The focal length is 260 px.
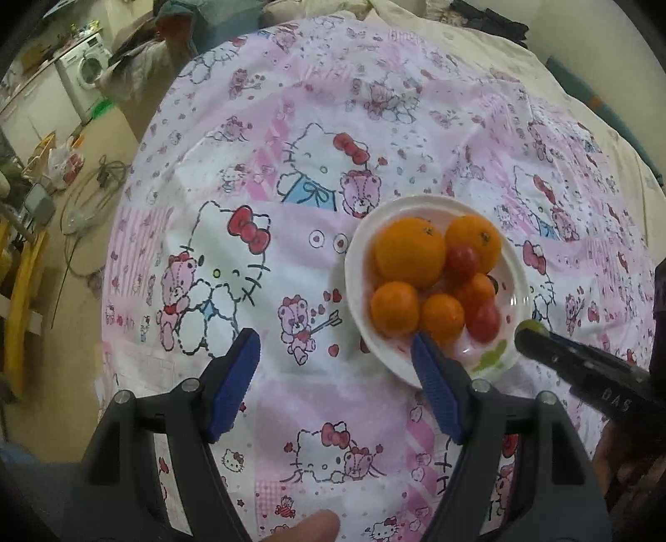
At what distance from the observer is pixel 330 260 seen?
22.1cm

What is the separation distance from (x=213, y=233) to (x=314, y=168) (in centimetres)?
12.5

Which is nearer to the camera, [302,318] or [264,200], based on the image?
[302,318]

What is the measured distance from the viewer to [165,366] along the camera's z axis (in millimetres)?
160

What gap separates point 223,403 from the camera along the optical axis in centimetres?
7.2

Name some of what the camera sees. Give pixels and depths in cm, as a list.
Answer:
- round white plastic plate (354, 267): 21.0 cm
- pink-and-white cartoon-cat printed cloth (267, 175): 23.9 cm

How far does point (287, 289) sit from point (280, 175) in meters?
0.120

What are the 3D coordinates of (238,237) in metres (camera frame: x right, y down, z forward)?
(-0.081, -0.025, 0.205)

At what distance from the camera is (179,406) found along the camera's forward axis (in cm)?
6.1

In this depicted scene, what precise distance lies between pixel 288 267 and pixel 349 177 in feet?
0.397

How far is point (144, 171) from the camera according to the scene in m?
0.224

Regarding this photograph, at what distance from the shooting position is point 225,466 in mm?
133

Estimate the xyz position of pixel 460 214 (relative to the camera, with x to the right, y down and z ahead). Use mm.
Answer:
(137, -58, 250)

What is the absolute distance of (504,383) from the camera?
19.0 cm

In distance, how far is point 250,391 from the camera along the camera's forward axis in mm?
162

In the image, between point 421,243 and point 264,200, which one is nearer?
point 421,243

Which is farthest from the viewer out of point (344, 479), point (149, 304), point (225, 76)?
point (225, 76)

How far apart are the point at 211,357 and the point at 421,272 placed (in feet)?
0.568
